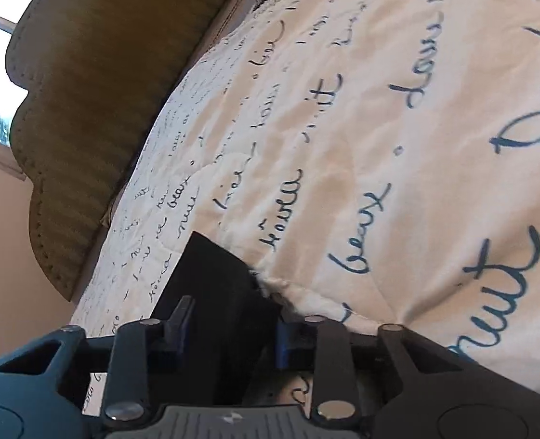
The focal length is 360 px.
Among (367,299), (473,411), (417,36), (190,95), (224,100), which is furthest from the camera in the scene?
(190,95)

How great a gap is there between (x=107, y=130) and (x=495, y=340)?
1.502m

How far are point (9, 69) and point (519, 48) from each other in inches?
64.58

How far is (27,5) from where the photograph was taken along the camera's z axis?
115.9cm

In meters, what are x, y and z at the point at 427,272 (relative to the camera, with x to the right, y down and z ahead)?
(0.047, 0.015, 0.098)

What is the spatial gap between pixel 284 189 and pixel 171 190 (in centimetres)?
21.9

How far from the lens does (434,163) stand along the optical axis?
109mm

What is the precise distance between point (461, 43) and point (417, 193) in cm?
6.6

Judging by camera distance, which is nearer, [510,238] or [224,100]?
[510,238]

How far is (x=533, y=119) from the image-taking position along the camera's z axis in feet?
0.255

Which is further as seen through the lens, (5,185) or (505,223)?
(5,185)

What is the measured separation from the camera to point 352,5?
211mm

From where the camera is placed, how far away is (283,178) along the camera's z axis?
0.190m

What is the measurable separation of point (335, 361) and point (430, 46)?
0.429ft

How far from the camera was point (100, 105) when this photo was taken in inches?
51.39

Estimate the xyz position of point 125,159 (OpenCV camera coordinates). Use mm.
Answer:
(-590, -252, 1381)

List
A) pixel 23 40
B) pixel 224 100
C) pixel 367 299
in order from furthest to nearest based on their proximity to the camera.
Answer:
pixel 23 40
pixel 224 100
pixel 367 299

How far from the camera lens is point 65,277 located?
1.312 metres

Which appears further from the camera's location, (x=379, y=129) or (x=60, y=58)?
(x=60, y=58)

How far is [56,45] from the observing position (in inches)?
46.52

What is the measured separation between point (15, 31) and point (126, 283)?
146.6 centimetres

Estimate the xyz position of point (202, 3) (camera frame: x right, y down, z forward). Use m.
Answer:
(-0.292, -1.015, 1.439)

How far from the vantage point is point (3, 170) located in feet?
3.901
